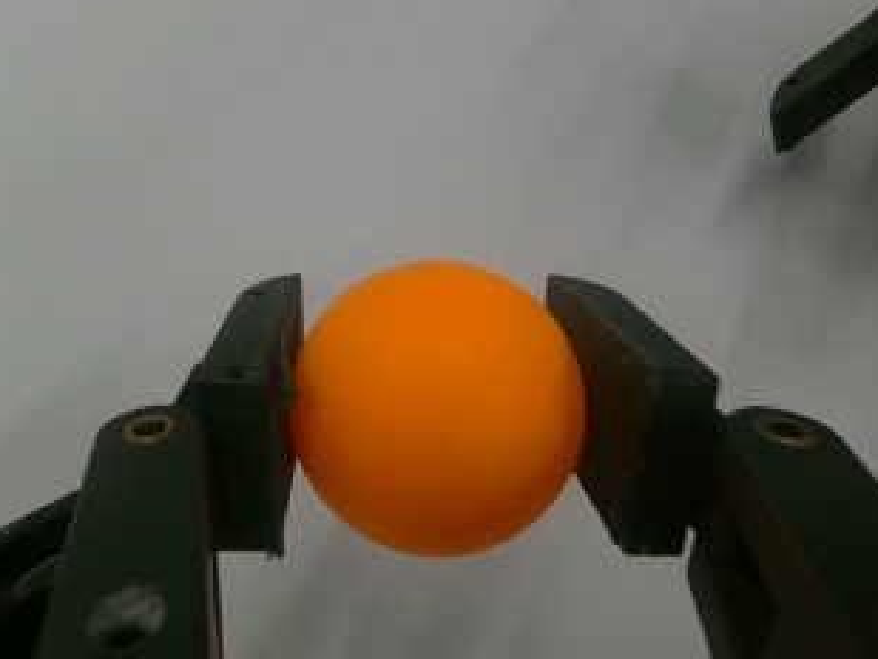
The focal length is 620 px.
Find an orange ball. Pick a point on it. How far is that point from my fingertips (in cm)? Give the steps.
Where the fingertips would meet: pixel (416, 353), depth ≈ 11.2 cm
Orange ball: pixel (439, 421), depth ≈ 8.0 cm
Forward = object depth − fingertip depth = 8.0 − 11.2 = -3.2 cm
Right of the fingertips ≈ 0.0 cm
Down from the fingertips ≈ 0.7 cm
Straight-line distance = √(forward² + right² + down²) = √((-3.2)² + 0.0² + 0.7²) = 3.3 cm
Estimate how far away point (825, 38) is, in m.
0.259
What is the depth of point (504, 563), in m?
0.146
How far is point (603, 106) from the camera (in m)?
0.224
